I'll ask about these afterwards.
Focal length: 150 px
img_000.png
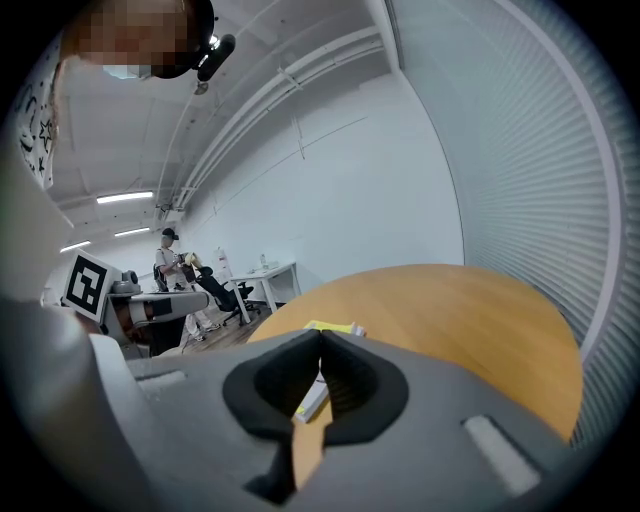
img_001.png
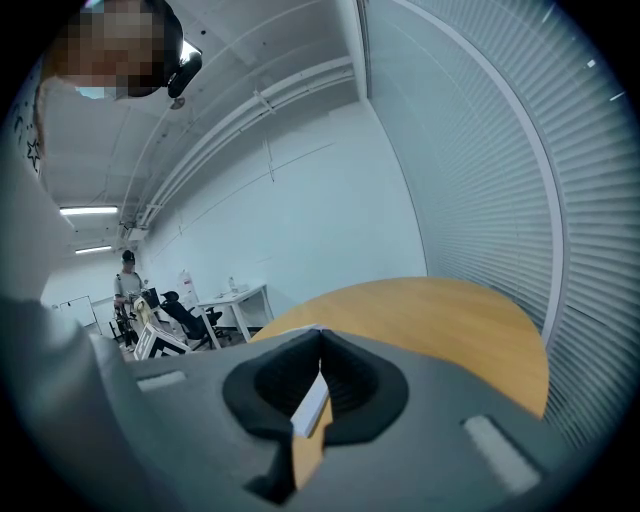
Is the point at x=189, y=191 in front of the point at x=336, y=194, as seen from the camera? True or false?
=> false
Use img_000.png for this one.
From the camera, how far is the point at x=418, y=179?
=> roughly 4 ft
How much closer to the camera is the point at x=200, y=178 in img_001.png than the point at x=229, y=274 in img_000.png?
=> 3 ft
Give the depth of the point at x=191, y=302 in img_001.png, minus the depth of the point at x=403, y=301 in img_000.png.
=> 7 ft
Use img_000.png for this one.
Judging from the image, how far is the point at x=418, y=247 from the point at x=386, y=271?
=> roughly 3 ft
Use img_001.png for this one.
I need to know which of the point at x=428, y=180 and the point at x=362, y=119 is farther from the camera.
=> the point at x=362, y=119
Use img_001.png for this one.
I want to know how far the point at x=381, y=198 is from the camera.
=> roughly 5 ft
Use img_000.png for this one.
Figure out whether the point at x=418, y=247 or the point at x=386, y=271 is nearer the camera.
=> the point at x=386, y=271
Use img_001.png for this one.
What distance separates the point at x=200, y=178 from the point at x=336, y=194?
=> roughly 9 ft
